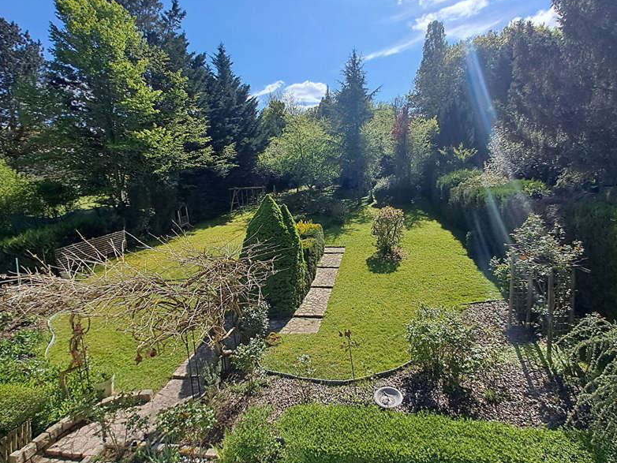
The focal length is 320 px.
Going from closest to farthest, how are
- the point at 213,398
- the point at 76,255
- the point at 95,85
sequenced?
the point at 213,398 → the point at 76,255 → the point at 95,85

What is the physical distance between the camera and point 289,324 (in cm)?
751

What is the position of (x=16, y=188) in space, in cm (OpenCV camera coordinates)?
(-1193, -182, 1340)

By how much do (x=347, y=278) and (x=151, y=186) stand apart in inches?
511

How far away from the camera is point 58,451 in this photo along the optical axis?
458cm

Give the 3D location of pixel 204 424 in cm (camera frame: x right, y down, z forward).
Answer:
(-129, 242, 414)

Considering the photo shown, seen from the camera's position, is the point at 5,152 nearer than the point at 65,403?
No

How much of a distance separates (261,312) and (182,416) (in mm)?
2493

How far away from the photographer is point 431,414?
3780 millimetres

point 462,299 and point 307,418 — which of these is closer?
point 307,418

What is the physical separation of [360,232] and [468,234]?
5065mm

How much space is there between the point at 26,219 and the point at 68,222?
1.98 meters

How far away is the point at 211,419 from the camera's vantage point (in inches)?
165

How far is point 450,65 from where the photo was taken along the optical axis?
31734 mm

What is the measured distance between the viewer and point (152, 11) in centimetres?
2103

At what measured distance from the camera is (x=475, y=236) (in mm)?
12081

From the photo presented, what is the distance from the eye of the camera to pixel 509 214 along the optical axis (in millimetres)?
9884

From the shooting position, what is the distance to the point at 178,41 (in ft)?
69.7

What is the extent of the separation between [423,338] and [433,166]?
18.8 meters

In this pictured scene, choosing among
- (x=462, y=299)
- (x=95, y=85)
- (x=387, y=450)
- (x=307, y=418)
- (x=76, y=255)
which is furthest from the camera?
(x=95, y=85)

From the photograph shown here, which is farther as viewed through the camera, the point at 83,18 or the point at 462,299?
the point at 83,18

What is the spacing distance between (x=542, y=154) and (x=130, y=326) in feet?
40.4

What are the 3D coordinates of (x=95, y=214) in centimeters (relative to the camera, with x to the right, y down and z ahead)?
(-969, -84, 1490)
